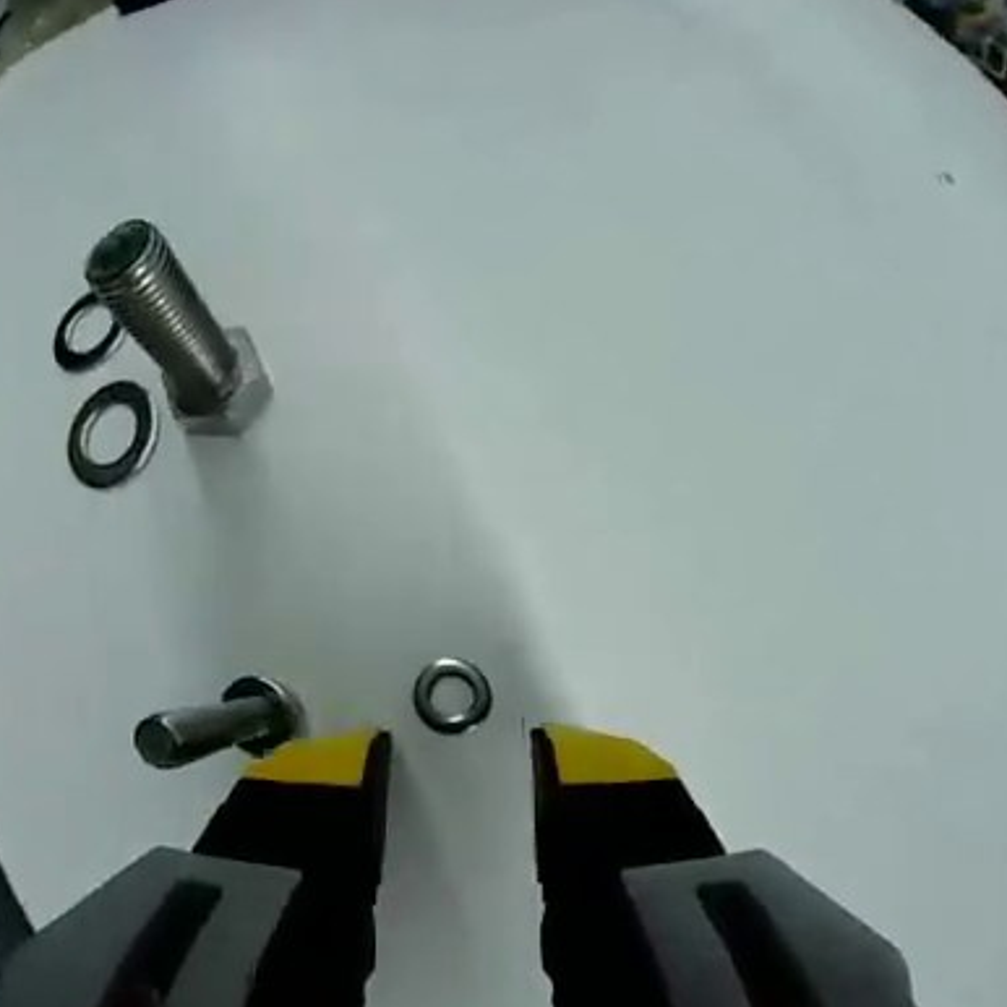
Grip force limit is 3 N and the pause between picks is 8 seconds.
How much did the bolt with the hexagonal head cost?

Can't tell from the photo.

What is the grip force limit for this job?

The grip force limit is 3 N.

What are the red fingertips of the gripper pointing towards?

The gripper's fingertips are yellow and black, not red.

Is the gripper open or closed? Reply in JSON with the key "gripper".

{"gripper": "open"}

would the washer at [452, 697] be more than 0.91 centimeters across
Answer yes or no.

Yes.

